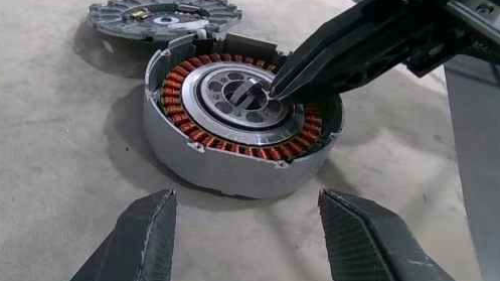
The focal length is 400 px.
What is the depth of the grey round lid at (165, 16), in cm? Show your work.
Real size ≈ 8.9 cm
Edge pixels: (88, 20), (240, 13)
Size in the image = √((240 - 88)² + (20 - 13)²) = 152 px
Distance = focal length × real size / size in the image = 400 × 8.9 / 152 = 23.4 cm
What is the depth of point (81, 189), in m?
0.164
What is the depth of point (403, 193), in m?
0.197
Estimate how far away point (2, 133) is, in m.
0.176
